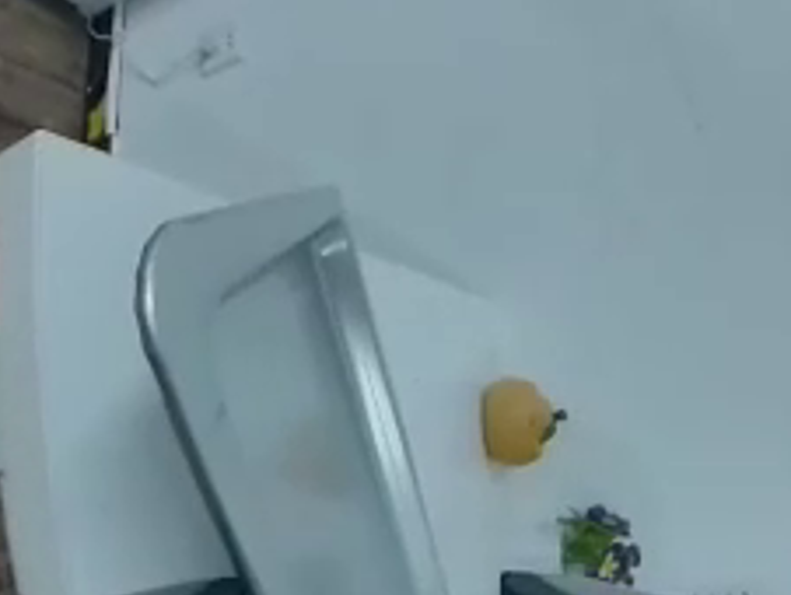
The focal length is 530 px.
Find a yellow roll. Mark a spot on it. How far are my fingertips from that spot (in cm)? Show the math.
Where the fingertips would meet: pixel (419, 568), depth ≈ 11.0 cm
Yellow roll: pixel (519, 425), depth ≈ 54.6 cm
Forward = object depth − fingertip depth = 54.6 − 11.0 = 43.6 cm
Right of the fingertips ≈ 13.7 cm
Down from the fingertips ≈ 5.3 cm
Distance = √(forward² + right² + down²) = √(43.6² + 13.7² + 5.3²) = 46.0 cm
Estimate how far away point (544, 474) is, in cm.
64.4
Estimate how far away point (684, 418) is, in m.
0.583
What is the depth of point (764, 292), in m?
0.552
